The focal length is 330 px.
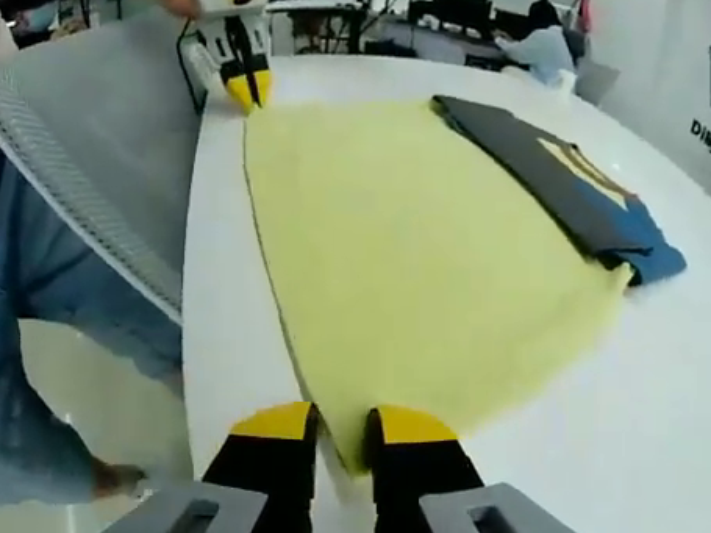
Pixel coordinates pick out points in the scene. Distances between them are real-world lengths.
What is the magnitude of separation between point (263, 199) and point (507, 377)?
18.4 cm

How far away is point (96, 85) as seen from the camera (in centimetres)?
15.7

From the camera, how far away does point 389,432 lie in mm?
88

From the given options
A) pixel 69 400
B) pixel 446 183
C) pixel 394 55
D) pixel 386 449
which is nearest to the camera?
pixel 386 449

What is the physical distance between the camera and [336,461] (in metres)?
0.11

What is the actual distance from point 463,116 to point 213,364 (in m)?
0.38

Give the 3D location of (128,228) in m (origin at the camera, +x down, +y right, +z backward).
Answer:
(-0.019, -0.120, -0.146)

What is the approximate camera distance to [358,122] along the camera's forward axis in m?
0.33

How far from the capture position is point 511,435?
0.12m

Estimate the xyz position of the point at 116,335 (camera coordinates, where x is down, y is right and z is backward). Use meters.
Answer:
(0.080, -0.265, -0.295)

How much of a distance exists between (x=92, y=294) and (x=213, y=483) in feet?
0.91

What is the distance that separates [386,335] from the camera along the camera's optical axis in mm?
150

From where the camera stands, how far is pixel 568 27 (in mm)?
1625

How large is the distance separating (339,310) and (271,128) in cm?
22.7

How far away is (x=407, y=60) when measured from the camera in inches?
26.73

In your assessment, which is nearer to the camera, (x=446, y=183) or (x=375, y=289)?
(x=375, y=289)

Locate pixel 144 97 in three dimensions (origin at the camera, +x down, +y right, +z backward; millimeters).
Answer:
(-155, -192, -229)

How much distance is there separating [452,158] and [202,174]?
0.22m

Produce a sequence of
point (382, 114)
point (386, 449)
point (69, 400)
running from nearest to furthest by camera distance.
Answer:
1. point (386, 449)
2. point (382, 114)
3. point (69, 400)

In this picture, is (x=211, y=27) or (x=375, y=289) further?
(x=211, y=27)

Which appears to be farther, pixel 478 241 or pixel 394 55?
pixel 394 55

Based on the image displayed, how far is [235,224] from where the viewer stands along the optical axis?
19.9 centimetres

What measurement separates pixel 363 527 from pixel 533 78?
2.35 m
